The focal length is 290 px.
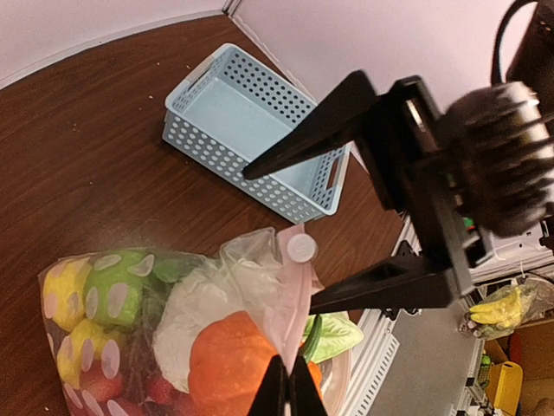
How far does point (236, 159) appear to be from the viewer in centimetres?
39.2

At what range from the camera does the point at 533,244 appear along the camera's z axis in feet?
1.080

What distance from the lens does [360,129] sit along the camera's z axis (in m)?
0.156

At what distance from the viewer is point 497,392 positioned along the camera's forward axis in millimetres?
736

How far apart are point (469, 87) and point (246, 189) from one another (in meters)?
0.494

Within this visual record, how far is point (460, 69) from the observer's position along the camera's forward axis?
0.464 m

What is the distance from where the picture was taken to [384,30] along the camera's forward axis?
1.642ft

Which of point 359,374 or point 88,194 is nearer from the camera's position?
point 88,194

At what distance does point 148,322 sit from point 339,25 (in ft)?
2.138

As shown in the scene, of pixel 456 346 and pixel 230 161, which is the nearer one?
pixel 230 161

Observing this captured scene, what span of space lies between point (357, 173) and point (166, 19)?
0.557m

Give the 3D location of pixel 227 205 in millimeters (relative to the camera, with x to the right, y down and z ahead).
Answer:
(-88, -17, 439)

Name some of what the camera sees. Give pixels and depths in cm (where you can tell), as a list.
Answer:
- green fruit (117, 290): 20.5 cm
- pale cabbage (203, 317)
- yellow fruit (66, 290): 21.0 cm

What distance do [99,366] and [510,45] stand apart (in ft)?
2.501

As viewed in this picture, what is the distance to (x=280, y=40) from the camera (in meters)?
0.633

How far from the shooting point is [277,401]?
64 mm

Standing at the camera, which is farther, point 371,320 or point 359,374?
point 371,320

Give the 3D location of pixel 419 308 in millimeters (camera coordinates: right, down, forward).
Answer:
(65, 44, 125)
